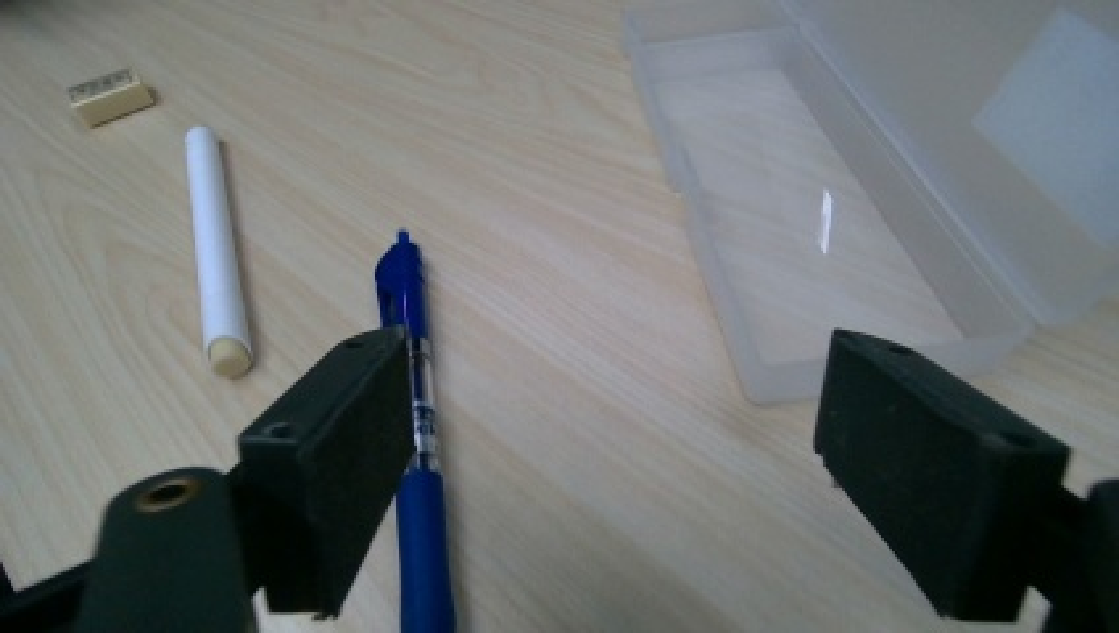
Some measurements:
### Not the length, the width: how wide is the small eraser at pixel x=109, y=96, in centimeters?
2.1 cm

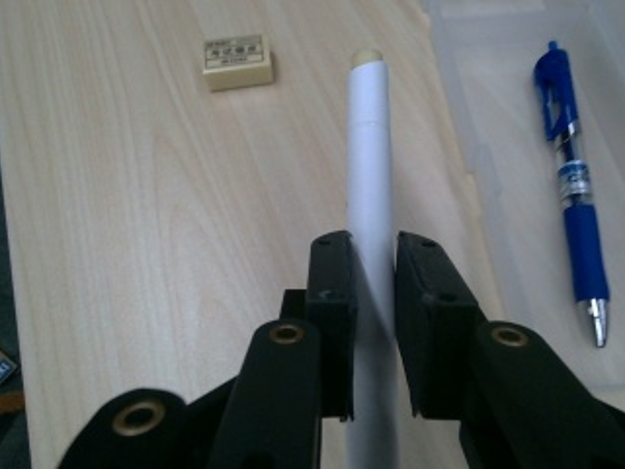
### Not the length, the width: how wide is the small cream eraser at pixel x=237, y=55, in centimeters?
3.1 cm

